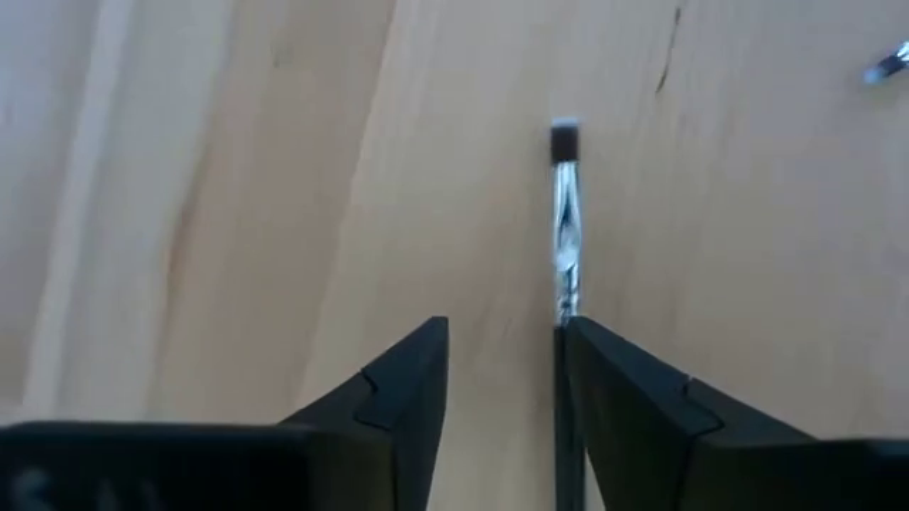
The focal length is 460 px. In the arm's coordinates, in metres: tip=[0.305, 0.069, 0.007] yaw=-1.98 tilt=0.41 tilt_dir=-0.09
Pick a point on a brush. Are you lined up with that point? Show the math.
Brush: pixel (564, 213)
Where the gripper would land: (504, 332)
Offset right in the picture ~ 0.016 m
Offset up in the picture ~ 0.032 m
Picture right, in the arm's axes = (cos(yaw), sin(yaw)) = (cos(-1.98), sin(-1.98)) = (-0.398, -0.917)
Picture up, in the arm's axes = (-sin(yaw), cos(yaw)) = (0.917, -0.398)
Move = offset right * picture right + offset up * picture up = 0.016 * (-0.398, -0.917) + 0.032 * (0.917, -0.398) = (0.023, -0.027) m
New position = tip + move = (0.305, 0.069) + (0.023, -0.027) = (0.328, 0.042) m
Distance to move = sqrt(0.023**2 + (-0.027)**2) = 0.035 m
Lined up (within 0.02 m)? 0.035 >= 0.02, so no
